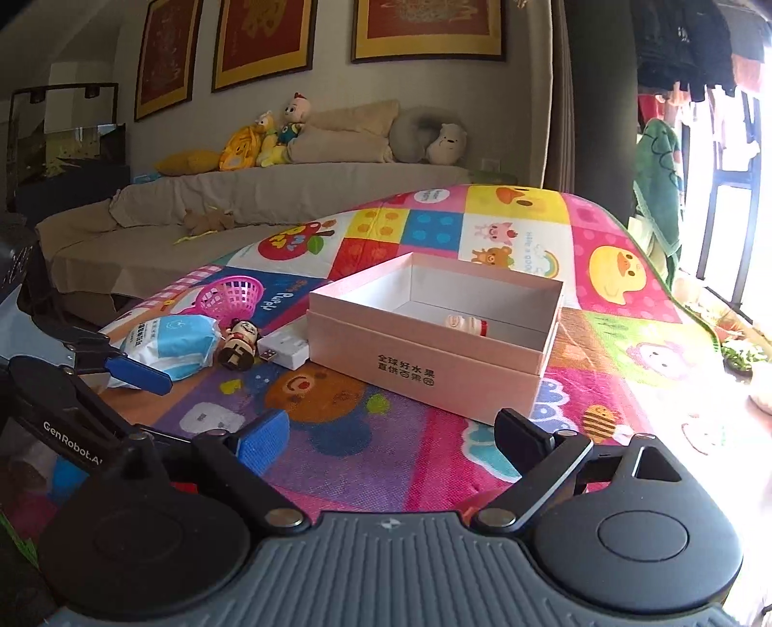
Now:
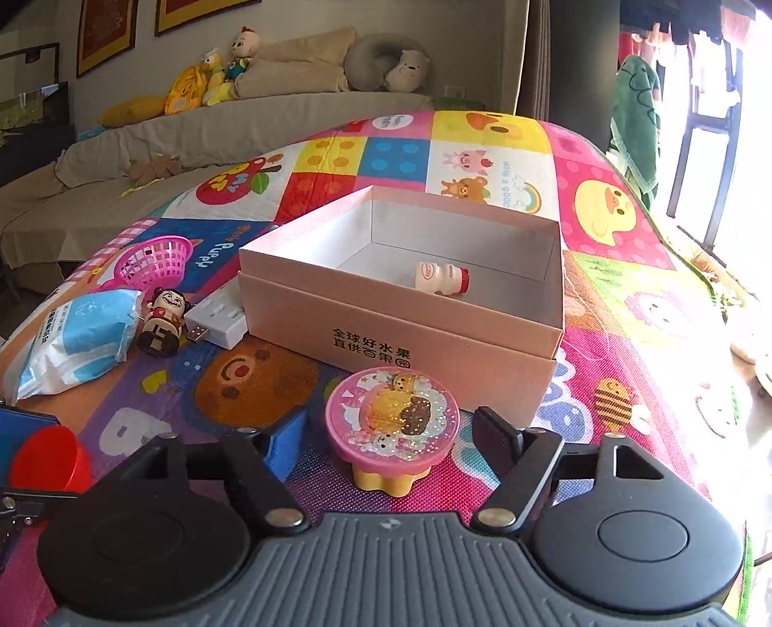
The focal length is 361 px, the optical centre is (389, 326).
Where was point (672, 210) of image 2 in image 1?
[702, 271]
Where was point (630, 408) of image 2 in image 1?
[614, 426]
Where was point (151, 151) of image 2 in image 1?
[205, 204]
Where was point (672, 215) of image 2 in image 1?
[701, 277]
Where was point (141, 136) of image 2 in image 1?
[196, 188]
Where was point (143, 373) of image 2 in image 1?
[221, 379]
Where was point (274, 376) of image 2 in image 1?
[329, 390]
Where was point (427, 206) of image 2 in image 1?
[458, 271]
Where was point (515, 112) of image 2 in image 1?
[542, 183]
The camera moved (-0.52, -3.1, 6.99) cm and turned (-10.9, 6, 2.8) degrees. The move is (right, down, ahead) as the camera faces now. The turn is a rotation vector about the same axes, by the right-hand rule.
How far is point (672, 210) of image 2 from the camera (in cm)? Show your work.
In image 1: (702, 271)
Lens distortion: too large to triangulate
Depth ≈ 227.0 cm
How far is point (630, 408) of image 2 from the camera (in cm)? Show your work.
In image 1: (614, 426)
Lens distortion: too large to triangulate
Depth ≈ 20.0 cm
